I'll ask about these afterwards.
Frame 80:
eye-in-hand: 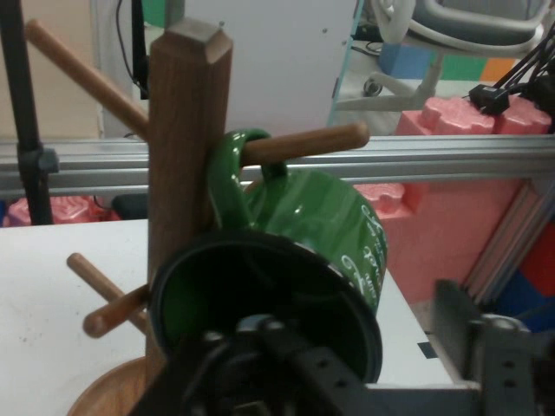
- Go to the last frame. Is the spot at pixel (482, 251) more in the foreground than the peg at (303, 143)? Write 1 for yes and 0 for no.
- 0
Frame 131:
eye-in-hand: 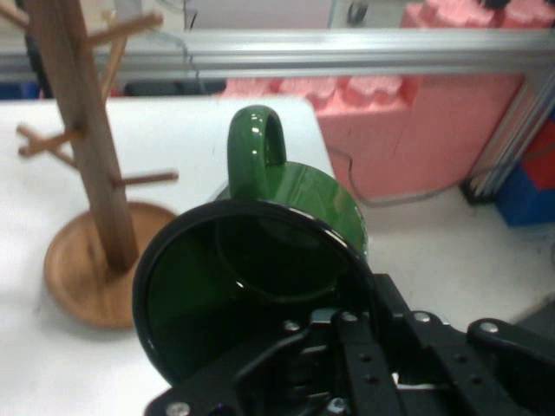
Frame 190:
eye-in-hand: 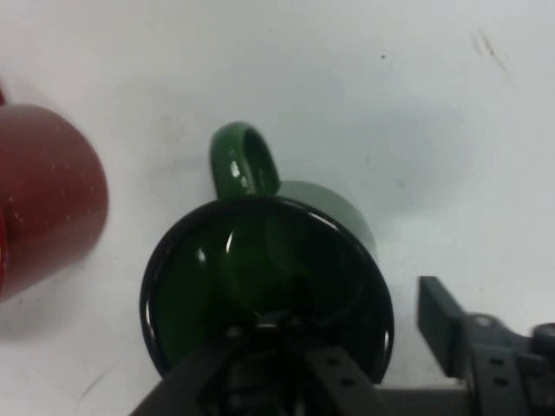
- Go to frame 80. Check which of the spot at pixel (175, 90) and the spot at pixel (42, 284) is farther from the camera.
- the spot at pixel (42, 284)
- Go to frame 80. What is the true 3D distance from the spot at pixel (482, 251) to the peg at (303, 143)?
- 121.3 centimeters
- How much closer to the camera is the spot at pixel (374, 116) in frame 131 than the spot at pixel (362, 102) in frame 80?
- 75.4 centimeters
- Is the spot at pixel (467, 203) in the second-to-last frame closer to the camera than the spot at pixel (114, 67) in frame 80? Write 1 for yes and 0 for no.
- 0
